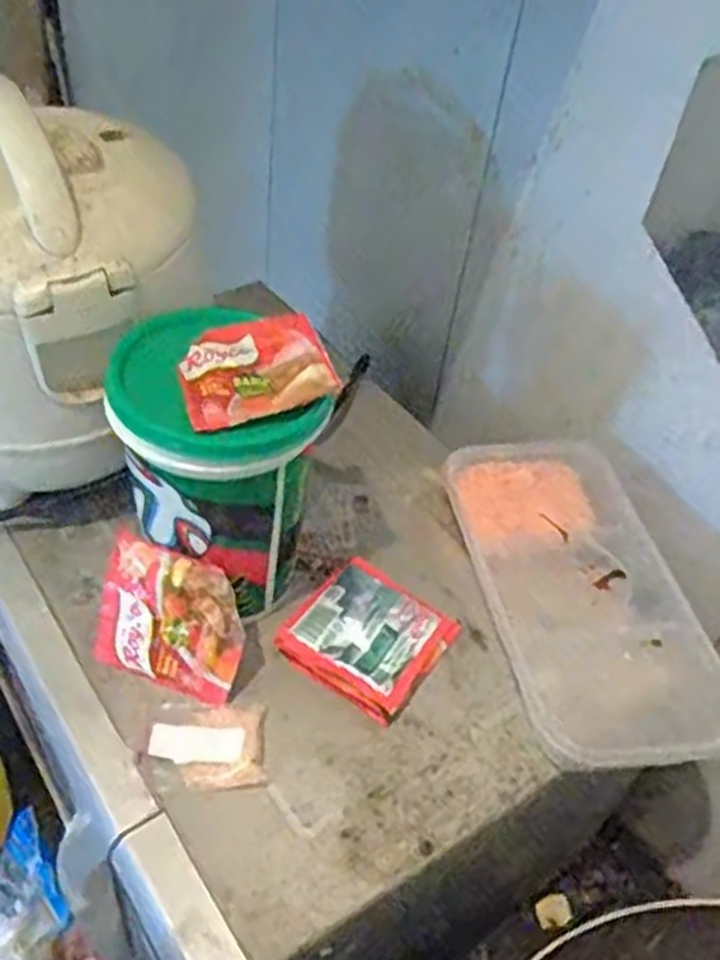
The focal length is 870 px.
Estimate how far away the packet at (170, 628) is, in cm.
47.3
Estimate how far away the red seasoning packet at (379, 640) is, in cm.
49.3
